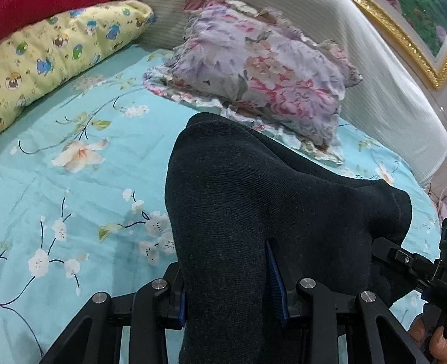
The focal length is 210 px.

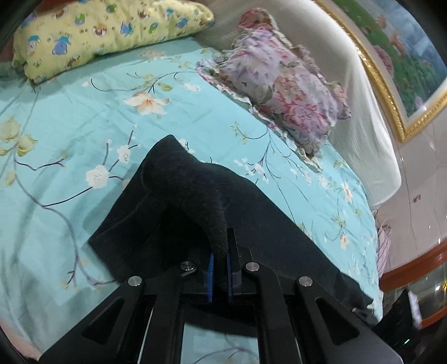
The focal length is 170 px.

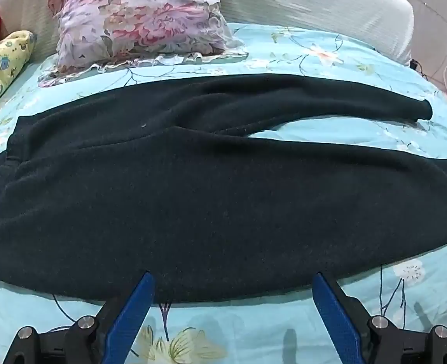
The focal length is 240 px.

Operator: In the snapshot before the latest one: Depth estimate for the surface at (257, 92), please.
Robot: 374 mm.
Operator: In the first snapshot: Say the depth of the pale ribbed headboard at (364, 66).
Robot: About 392 mm.
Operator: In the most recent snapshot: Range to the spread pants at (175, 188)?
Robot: About 195 mm from the camera.
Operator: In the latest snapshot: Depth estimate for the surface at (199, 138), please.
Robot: About 234 mm.
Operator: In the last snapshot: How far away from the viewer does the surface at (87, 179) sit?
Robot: The camera is 200 mm from the surface at (87, 179).
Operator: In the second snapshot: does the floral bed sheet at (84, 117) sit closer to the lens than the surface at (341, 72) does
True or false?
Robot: True.
